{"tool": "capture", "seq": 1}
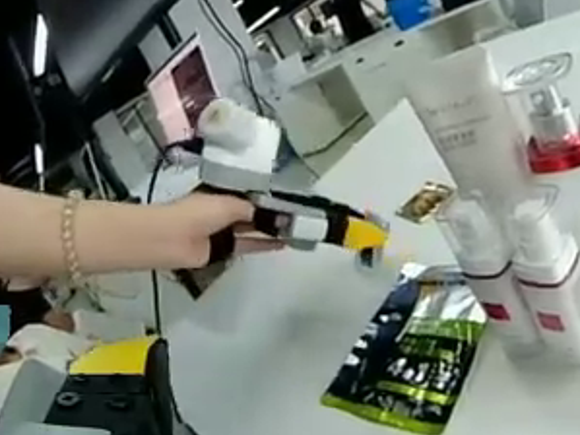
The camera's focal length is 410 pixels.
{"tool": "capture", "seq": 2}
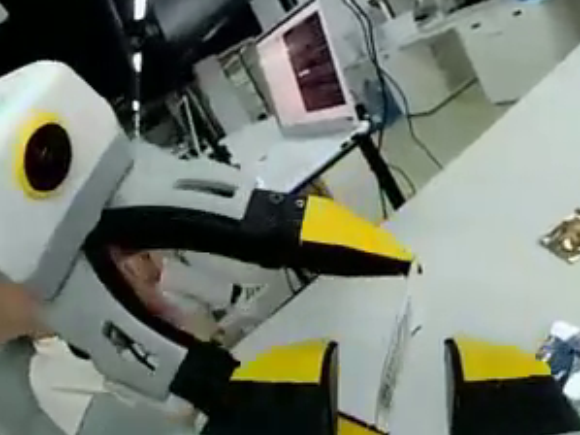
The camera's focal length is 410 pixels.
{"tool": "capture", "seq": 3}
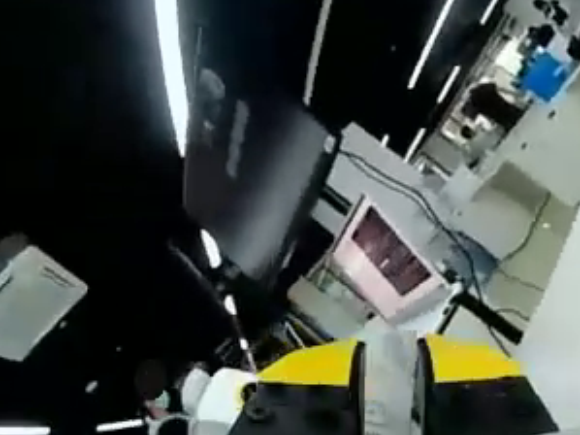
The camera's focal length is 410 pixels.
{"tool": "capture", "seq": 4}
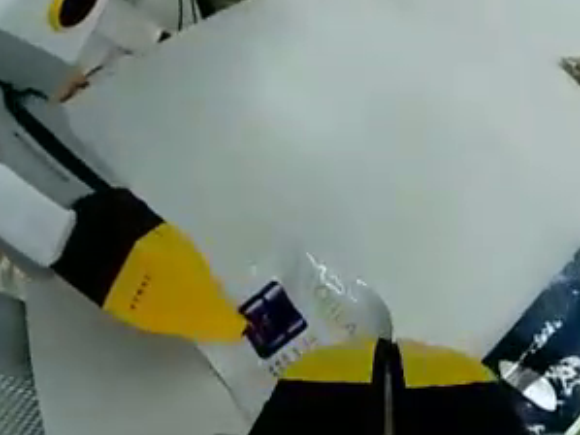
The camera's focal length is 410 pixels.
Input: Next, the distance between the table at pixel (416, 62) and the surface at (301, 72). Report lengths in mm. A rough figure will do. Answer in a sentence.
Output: The 3D distance between the table at pixel (416, 62) and the surface at (301, 72) comes to 75 mm.
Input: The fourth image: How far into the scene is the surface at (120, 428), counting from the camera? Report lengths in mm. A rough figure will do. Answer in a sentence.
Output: The distance from the camera to the surface at (120, 428) comes out to 146 mm.
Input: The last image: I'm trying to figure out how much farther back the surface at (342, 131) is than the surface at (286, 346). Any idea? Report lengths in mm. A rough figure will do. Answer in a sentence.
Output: Depth-wise, the surface at (342, 131) exceeds the surface at (286, 346) by 65 mm.
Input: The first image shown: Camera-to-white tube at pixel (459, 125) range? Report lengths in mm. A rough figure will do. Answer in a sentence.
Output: The scene depth at the white tube at pixel (459, 125) is 206 mm.
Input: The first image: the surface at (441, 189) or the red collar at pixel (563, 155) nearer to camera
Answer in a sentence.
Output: Of the surface at (441, 189) and the red collar at pixel (563, 155), the shallower in depth is the red collar at pixel (563, 155).
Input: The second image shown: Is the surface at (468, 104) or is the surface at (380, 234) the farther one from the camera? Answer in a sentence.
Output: Of the pair the surface at (468, 104) and the surface at (380, 234), the one farther out is the surface at (468, 104).
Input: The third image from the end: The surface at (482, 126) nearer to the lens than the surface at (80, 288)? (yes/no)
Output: no
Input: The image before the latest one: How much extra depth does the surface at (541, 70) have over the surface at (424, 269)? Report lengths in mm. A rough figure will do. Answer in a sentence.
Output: The difference in camera distance, the surface at (541, 70) minus the surface at (424, 269), is 1607 mm.
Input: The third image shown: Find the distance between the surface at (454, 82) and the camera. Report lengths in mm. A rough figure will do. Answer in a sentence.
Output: The distance between the lens and the surface at (454, 82) is 5023 mm.
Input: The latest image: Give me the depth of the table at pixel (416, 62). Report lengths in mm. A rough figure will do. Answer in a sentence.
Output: The distance between the lens and the table at pixel (416, 62) is 231 mm.
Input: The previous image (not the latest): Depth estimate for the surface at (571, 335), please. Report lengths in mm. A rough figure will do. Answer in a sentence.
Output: The z-distance from the camera to the surface at (571, 335) is 433 mm.
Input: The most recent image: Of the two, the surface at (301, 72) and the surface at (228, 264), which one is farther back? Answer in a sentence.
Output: In terms of distance to the camera, between the surface at (301, 72) and the surface at (228, 264) the larger belongs to the surface at (301, 72).
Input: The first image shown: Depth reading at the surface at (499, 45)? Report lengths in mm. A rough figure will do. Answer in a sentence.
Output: The surface at (499, 45) lies at roughly 912 mm from the camera.
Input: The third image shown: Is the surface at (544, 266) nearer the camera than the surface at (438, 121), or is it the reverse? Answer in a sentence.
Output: Between the surface at (544, 266) and the surface at (438, 121), the lens is nearest to the surface at (544, 266).
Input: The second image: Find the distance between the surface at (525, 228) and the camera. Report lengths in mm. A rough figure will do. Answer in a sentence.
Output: Seen from the camera, the surface at (525, 228) lies at a depth of 417 mm.
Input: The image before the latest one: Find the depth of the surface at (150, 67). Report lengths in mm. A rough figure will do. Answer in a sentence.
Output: The depth of the surface at (150, 67) is 2459 mm.
